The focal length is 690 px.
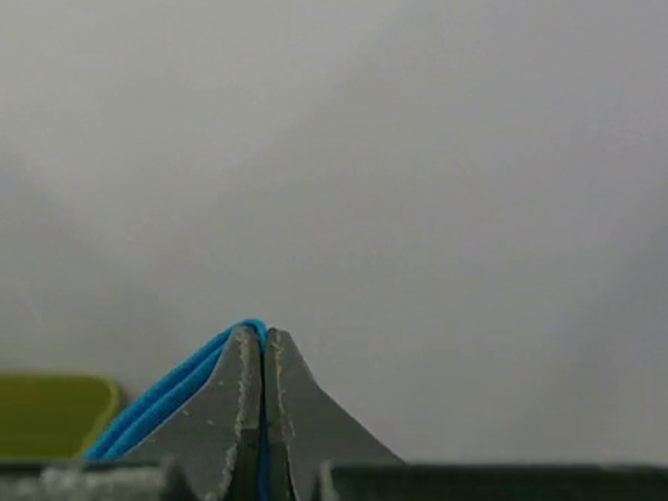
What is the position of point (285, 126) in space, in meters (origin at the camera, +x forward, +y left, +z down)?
(0.653, 0.048, -0.118)

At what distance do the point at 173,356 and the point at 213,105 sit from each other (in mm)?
337

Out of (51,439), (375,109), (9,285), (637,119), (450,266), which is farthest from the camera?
(51,439)

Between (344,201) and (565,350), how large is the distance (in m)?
0.261

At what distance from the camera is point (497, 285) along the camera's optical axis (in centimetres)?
67.5

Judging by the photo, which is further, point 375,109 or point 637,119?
point 375,109

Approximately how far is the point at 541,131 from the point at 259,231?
292 mm

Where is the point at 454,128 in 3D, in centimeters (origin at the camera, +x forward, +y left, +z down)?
(61.3, -10.4, -10.7)

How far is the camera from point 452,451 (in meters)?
0.792

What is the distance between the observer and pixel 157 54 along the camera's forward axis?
65.1 centimetres

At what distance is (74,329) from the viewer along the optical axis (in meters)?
0.865

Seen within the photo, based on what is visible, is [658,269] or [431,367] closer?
[658,269]

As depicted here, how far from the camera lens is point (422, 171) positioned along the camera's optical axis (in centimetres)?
64.0

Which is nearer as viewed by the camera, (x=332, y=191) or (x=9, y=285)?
(x=332, y=191)

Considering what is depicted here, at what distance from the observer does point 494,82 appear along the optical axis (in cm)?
58.7

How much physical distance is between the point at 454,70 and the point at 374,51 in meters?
0.071

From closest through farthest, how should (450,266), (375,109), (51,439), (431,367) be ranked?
(375,109) < (450,266) < (431,367) < (51,439)

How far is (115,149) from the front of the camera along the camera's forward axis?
2.345ft

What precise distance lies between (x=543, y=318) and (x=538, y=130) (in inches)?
7.47

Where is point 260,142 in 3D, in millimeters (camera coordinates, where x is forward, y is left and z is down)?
(667, 72, -106)

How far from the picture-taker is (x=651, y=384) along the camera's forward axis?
68.4 cm

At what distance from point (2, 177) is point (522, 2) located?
59.3cm

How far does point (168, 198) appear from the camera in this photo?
2.385 feet
